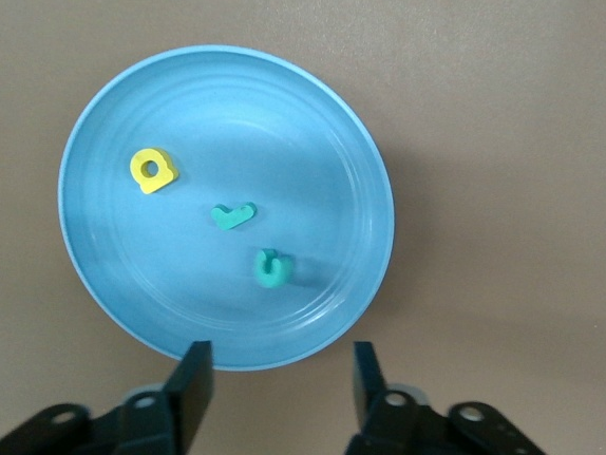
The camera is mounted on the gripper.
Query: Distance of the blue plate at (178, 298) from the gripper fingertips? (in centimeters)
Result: roughly 13.6 cm
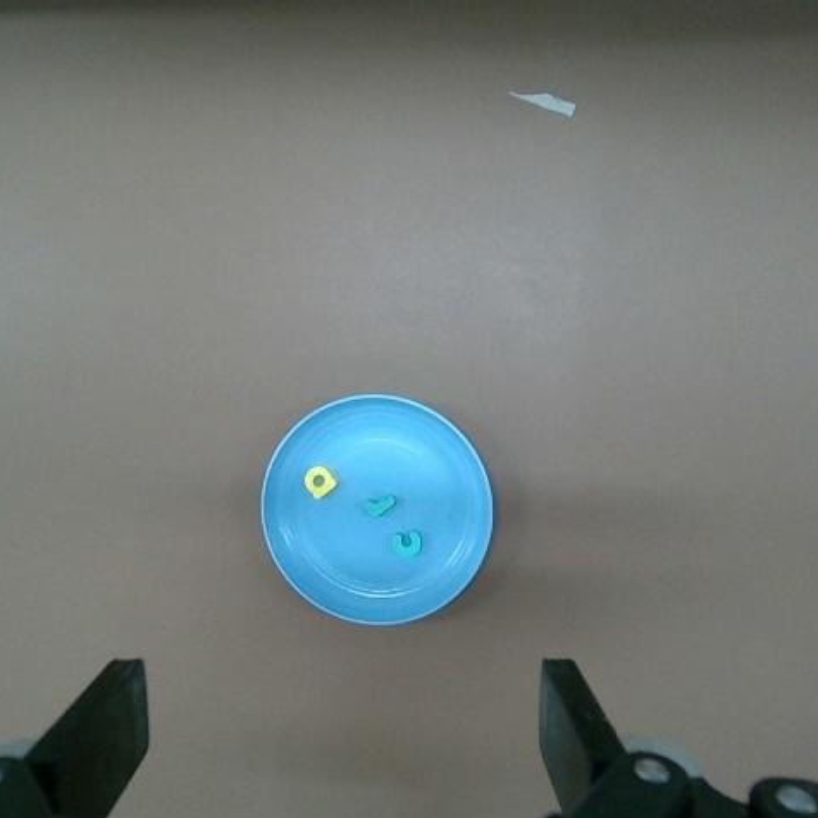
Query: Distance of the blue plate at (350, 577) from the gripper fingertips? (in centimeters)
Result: roughly 43.6 cm
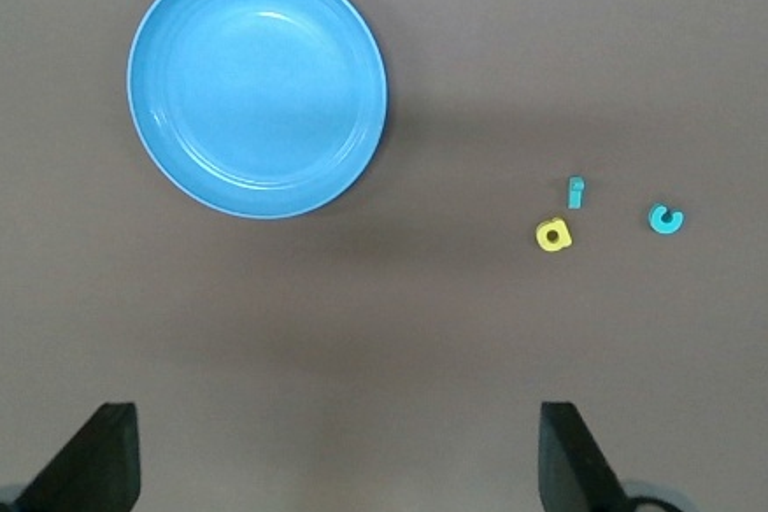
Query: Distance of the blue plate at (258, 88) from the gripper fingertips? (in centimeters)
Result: roughly 39.6 cm
